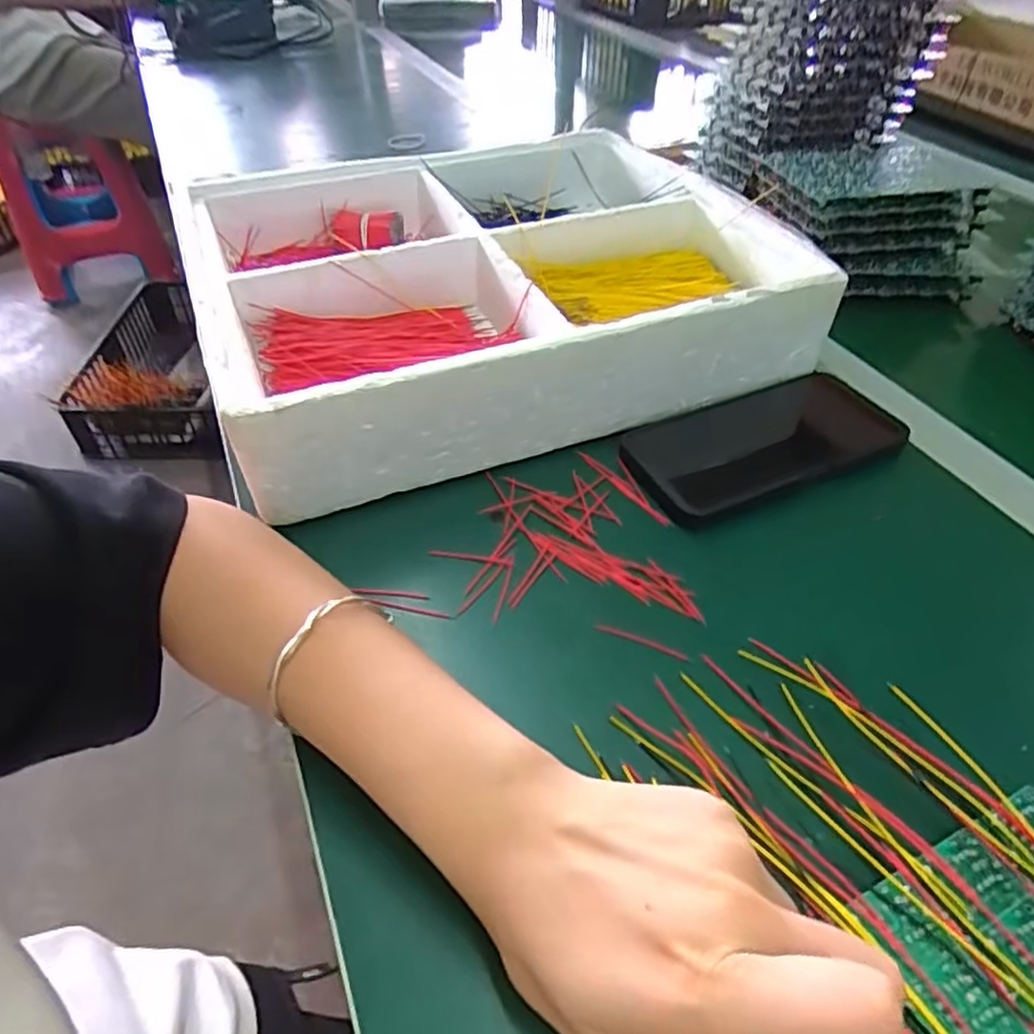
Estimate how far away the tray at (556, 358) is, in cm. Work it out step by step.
Opposite edges: (218, 424), (840, 267)
Physical span ≈ 46.7 cm
Apparent span = √((840 − 218)² + (424 − 267)²) = 642 px
Focal length ≈ 680 px
Distance from the camera = focal length × physical span ÷ apparent span = 680 × 46.7 ÷ 642 = 49.5 cm
